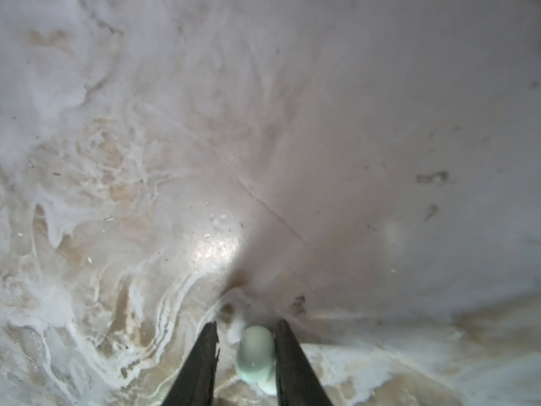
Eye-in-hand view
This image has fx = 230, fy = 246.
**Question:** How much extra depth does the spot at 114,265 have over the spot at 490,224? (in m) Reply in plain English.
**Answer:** Around 0.029 metres deeper.

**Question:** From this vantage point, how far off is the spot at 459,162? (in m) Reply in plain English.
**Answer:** The spot at 459,162 sits about 0.065 metres away.

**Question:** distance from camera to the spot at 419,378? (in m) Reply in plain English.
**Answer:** It's about 0.094 metres away.

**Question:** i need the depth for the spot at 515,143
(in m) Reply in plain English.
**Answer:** I'd say 0.062 metres.

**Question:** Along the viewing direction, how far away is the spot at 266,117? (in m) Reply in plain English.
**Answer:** 0.067 metres.

